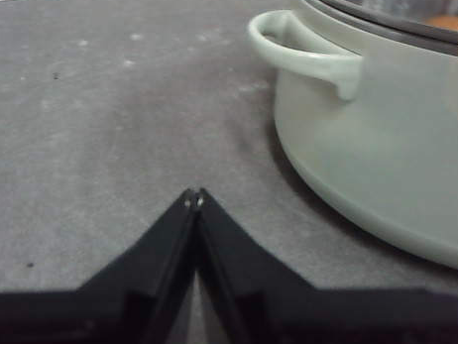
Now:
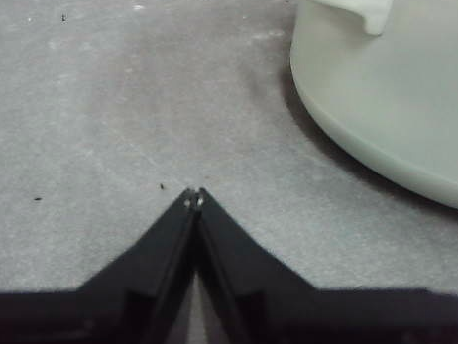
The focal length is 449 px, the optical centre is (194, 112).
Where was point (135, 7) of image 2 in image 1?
[125, 63]
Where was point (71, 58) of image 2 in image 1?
[63, 118]
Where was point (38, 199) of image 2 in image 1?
[30, 265]
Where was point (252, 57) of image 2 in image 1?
[238, 111]
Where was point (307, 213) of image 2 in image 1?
hidden
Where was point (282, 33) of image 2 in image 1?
[266, 85]
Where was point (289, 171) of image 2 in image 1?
[277, 227]
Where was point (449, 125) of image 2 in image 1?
[423, 184]
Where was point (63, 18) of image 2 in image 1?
[55, 76]
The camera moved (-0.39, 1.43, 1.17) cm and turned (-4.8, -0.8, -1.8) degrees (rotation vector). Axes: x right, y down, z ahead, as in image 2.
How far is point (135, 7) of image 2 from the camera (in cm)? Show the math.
In image 1: (125, 63)
Lens distortion: small
Without the rotation = (125, 63) rotated by (4.8, 0.8, 1.8) degrees = (133, 23)
Parallax in y = 23 - 7 = 16 px
Pixels from centre = 23 - 112 = -89 px
Depth = (focal length · move down - pixels from centre · move ahead) / parallax = (449 · 1.43 - (-89) · 1.17) / 16 = (642.07 - (-104.13)) / 16 = 746.2 / 16 = 46.6 cm
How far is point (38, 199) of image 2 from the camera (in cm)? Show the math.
In image 1: (30, 265)
Lens distortion: small
Without the rotation = (30, 265) rotated by (4.8, 0.8, 1.8) degrees = (37, 219)
Parallax in y = 219 - 199 = 20 px
Pixels from centre = 219 - 112 = 107 px
Depth = (focal length · move down - pixels from centre · move ahead) / parallax = (449 · 1.43 - 107 · 1.17) / 20 = (642.07 - 125.19) / 20 = 516.88 / 20 = 25.8 cm
